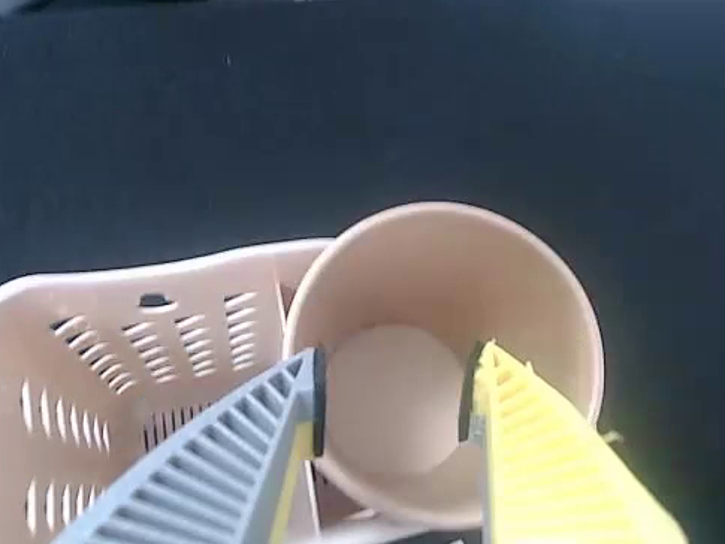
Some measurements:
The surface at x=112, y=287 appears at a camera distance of 0.203 meters.
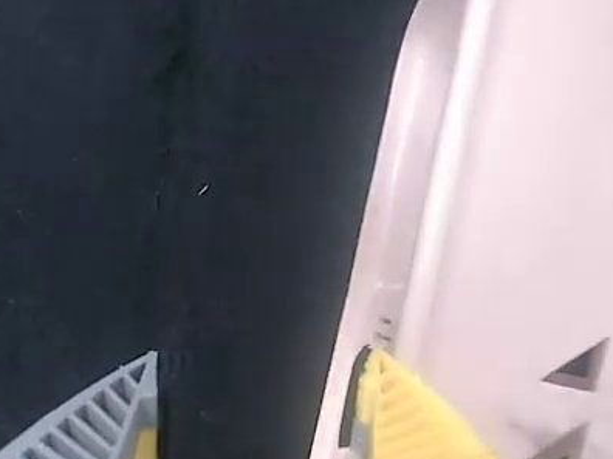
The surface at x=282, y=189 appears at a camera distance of 0.190 meters.
